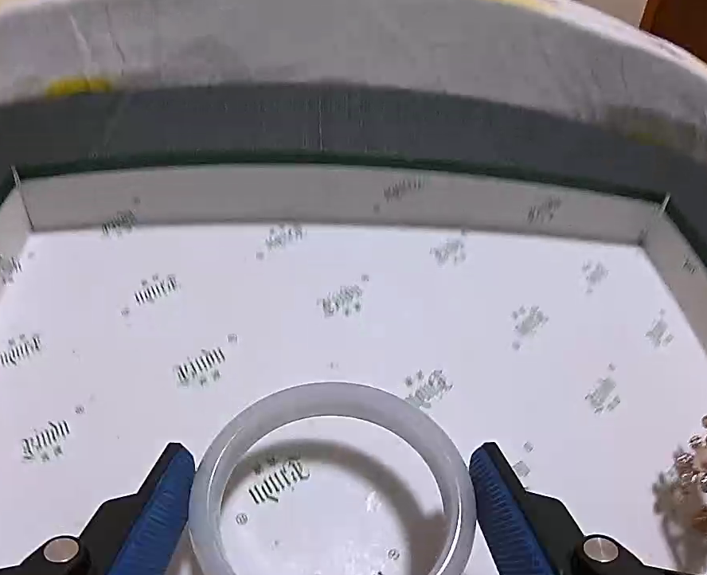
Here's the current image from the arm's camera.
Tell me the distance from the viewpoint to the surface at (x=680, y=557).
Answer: Around 12.1 cm.
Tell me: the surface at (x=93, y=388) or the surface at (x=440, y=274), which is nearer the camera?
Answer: The surface at (x=93, y=388).
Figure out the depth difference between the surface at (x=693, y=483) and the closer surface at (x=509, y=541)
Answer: Around 5.5 cm.
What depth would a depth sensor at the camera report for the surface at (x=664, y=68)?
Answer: Around 39.8 cm.
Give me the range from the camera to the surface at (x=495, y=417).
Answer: Around 15.7 cm.
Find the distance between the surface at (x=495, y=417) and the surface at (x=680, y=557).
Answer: Around 8.7 cm.
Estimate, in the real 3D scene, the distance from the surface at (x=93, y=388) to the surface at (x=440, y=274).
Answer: Around 14.1 cm.
